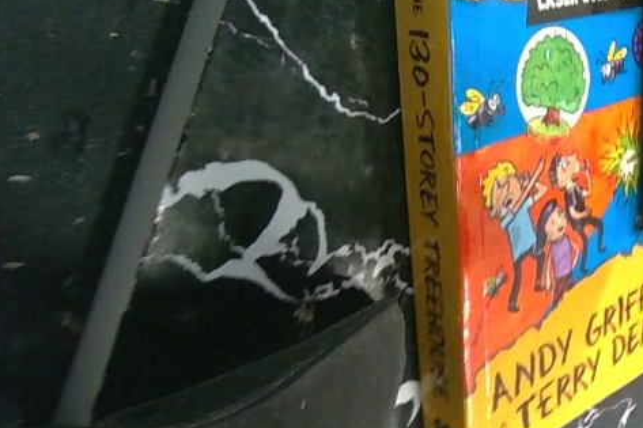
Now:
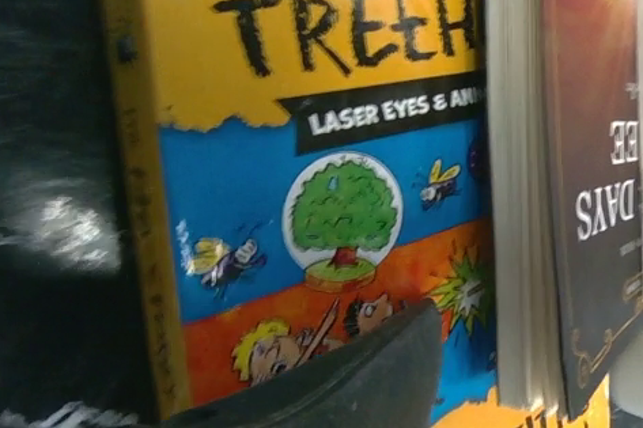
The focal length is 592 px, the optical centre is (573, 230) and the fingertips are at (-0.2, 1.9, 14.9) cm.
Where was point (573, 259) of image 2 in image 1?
out of view
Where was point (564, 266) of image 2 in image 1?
out of view
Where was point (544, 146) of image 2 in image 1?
out of view
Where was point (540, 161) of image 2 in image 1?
out of view
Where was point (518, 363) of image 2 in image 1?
out of view
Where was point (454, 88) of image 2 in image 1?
out of view
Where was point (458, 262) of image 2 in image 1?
[622, 133]
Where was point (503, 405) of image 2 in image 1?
out of view
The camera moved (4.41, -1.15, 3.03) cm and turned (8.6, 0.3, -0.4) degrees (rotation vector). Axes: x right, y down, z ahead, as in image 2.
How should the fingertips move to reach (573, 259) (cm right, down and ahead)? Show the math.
In image 1: out of view, so can't triangulate
Estimated depth ≈ 15.7 cm
Right of the camera = (x - centre x) · depth / focal length = (573 - 573) · 15.7 / 592 = 0.0 cm
Down from the camera = (y - centre y) · depth / focal length = (259 - 230) · 15.7 / 592 = 0.8 cm
From the fingertips = (right, down, depth) - fingertips = (0.0, 0.8, 15.7) - (-0.2, 1.9, 14.9) = (0.2, -1.1, 0.8) cm
Would the fingertips close on that exact spot? maybe
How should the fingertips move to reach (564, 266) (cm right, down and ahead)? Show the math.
In image 1: out of view, so can't triangulate
Estimated depth ≈ 15.2 cm
Right of the camera = (x - centre x) · depth / focal length = (564 - 573) · 15.2 / 592 = -0.2 cm
Down from the camera = (y - centre y) · depth / focal length = (266 - 230) · 15.2 / 592 = 0.9 cm
From the fingertips = (right, down, depth) - fingertips = (-0.2, 0.9, 15.2) - (-0.2, 1.9, 14.9) = (0.0, -1.0, 0.3) cm
Would the fingertips close on that exact spot? maybe
